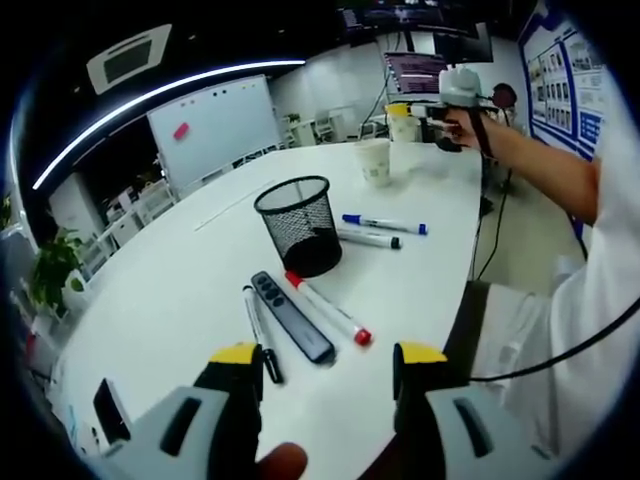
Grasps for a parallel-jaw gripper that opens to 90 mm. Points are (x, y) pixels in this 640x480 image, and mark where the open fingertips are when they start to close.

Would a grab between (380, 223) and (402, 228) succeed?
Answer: No

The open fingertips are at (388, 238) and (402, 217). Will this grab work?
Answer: Yes

